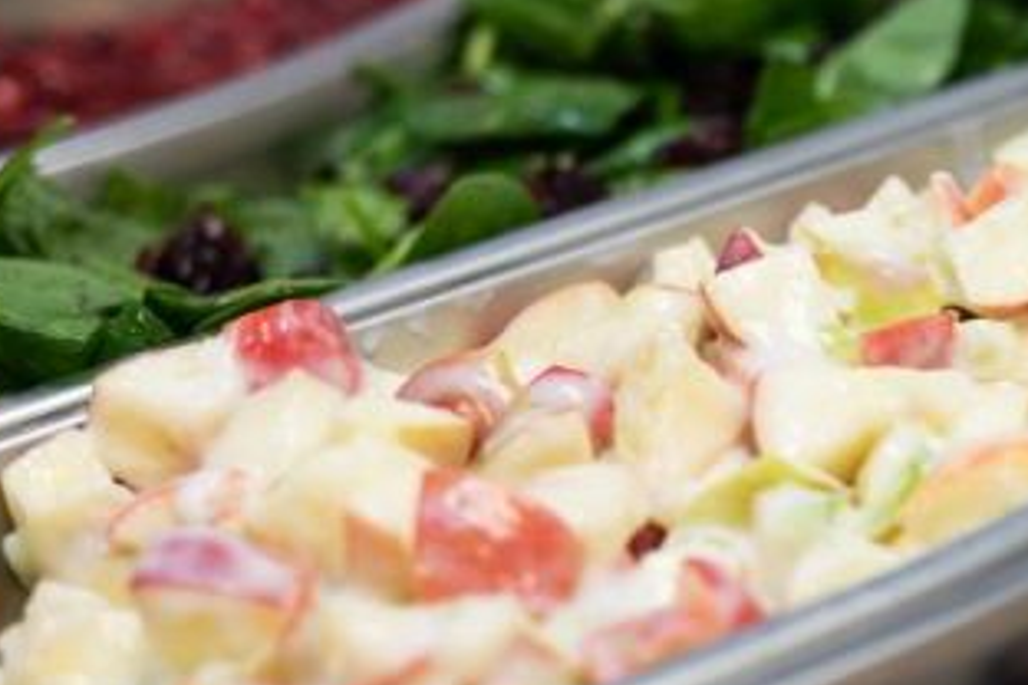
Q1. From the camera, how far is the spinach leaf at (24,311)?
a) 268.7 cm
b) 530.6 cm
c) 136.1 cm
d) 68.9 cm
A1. d

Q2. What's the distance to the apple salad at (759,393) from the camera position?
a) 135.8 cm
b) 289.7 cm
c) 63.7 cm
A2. c

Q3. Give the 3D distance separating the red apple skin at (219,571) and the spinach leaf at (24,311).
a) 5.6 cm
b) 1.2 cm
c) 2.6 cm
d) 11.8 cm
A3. d

